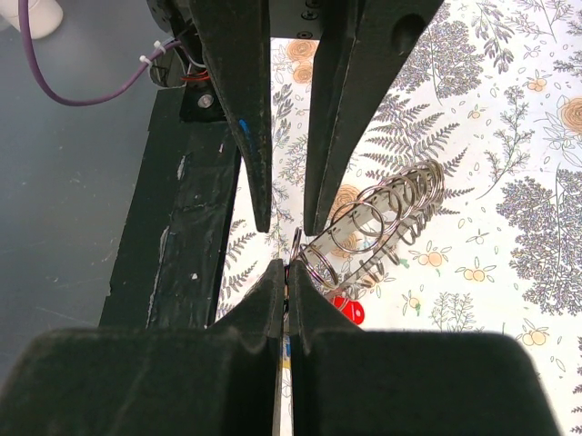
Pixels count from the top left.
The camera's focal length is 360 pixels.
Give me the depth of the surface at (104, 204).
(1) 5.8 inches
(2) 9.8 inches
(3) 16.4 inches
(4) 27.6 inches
3

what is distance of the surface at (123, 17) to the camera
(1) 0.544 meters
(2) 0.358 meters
1

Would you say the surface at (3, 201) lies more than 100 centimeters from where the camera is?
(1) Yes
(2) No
2

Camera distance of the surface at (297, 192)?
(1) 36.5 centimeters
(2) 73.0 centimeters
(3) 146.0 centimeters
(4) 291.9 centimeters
1

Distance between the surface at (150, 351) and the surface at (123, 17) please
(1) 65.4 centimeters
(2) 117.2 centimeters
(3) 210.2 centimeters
1

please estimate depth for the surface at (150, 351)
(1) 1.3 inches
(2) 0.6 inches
1

